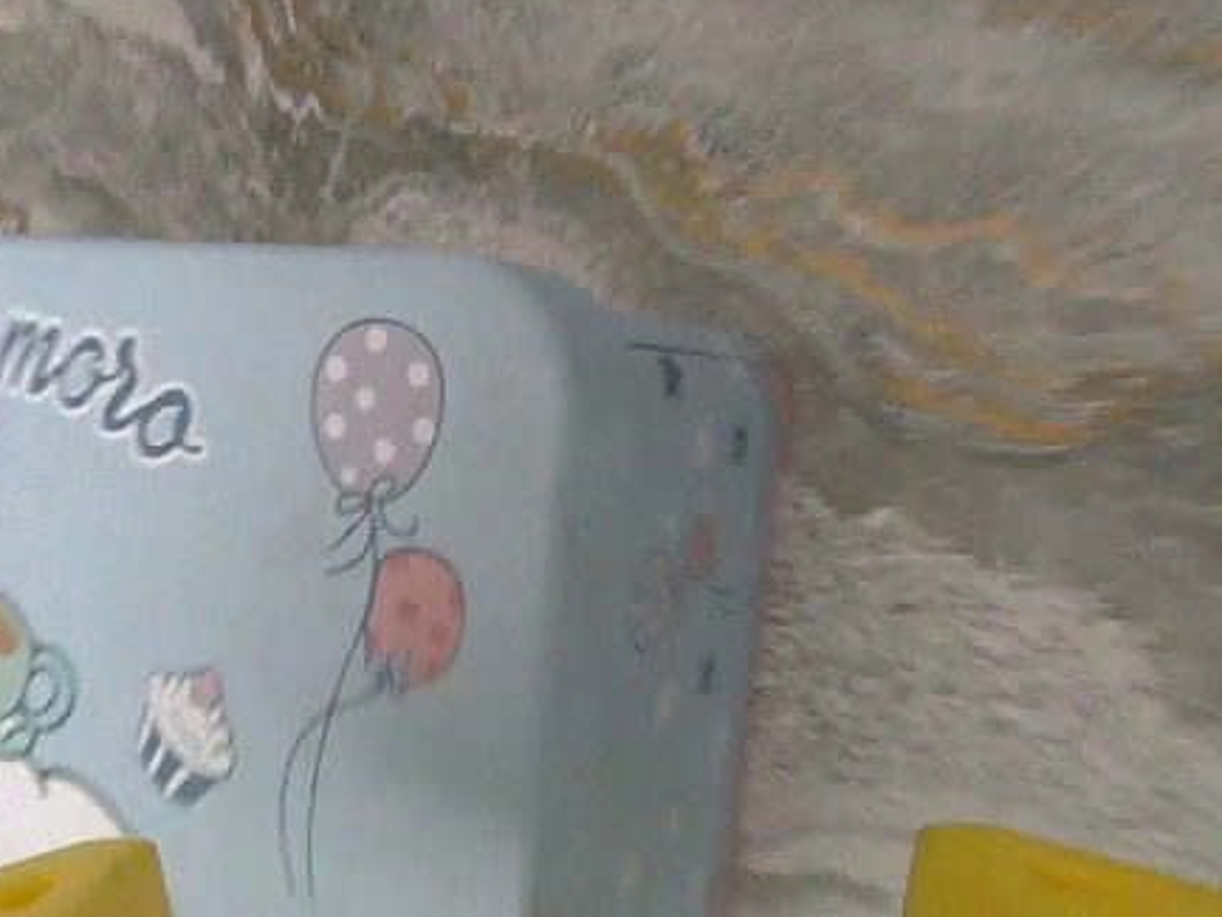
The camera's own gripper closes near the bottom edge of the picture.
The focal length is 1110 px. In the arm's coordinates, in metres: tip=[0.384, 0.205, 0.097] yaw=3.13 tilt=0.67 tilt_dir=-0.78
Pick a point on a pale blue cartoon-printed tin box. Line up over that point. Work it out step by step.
Pale blue cartoon-printed tin box: pixel (331, 574)
Where the gripper would land: (587, 853)
Error right in the image ≈ -0.024 m
Error up in the image ≈ 0.026 m
Image right, in the arm's axes = (cos(yaw), sin(yaw)) = (cos(3.13), sin(3.13)) = (-1.000, 0.012)
Image up, in the arm's axes = (-sin(yaw), cos(yaw)) = (-0.012, -1.000)
Move = error right * image right + error up * image up = -0.024 * (-1.000, 0.012) + 0.026 * (-0.012, -1.000) = (0.024, -0.026) m
Target = tip + move = (0.384, 0.205) + (0.024, -0.026) = (0.408, 0.179) m
Length of the move = sqrt(0.024^2 + (-0.026)^2) = 0.035 m
Lined up before moving (within 0.02 m)? 0.035 >= 0.02, so no
